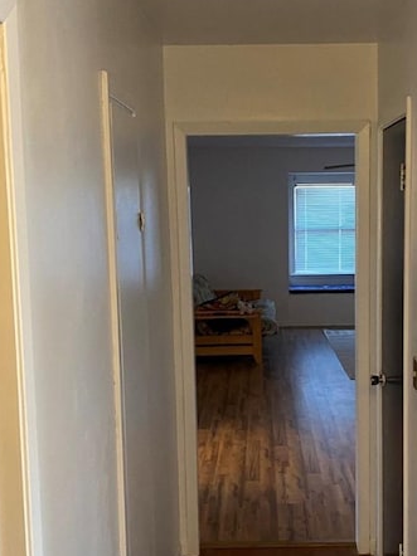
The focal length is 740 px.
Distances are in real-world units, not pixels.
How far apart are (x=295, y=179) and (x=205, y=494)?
18.9 feet

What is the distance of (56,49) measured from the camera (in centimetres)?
164

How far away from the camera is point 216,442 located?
5353mm

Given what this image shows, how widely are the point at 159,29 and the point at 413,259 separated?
140 cm

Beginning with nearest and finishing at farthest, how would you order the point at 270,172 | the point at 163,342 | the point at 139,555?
the point at 139,555 → the point at 163,342 → the point at 270,172

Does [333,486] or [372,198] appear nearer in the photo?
[372,198]

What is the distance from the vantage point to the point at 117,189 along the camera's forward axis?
2265 millimetres

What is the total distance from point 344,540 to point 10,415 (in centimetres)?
281

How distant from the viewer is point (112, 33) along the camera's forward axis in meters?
2.24

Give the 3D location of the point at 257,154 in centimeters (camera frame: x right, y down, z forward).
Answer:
(62, -155, 928)

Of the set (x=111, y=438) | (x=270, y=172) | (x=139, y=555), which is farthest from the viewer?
(x=270, y=172)

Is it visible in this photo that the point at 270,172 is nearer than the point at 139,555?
No

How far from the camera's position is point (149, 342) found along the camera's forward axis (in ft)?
9.29

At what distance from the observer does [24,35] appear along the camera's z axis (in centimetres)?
144

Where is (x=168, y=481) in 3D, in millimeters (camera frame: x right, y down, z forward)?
(-176, 901, 3277)

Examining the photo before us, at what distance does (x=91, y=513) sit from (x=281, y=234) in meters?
7.65

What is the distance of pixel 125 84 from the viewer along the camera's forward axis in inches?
96.5

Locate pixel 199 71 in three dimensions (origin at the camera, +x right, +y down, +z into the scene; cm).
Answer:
(-3, -94, 341)

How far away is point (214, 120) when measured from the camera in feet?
11.2

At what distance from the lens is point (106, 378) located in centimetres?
206

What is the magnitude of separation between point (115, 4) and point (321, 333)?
735cm

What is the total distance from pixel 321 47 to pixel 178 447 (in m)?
1.99

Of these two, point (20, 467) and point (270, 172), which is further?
point (270, 172)
